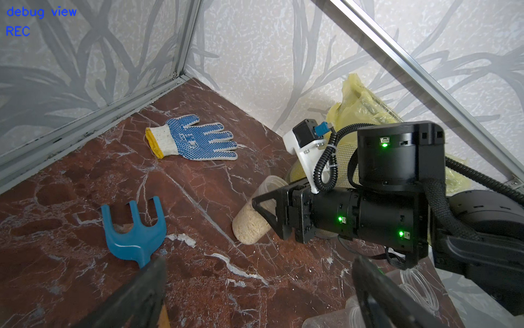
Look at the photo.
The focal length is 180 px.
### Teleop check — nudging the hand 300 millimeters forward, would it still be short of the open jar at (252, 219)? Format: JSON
{"value": false}

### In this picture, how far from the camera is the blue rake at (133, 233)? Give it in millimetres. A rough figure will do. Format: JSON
{"value_mm": 250}

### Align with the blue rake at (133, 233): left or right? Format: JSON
{"value": "left"}

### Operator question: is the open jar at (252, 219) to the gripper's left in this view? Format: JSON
{"value": true}

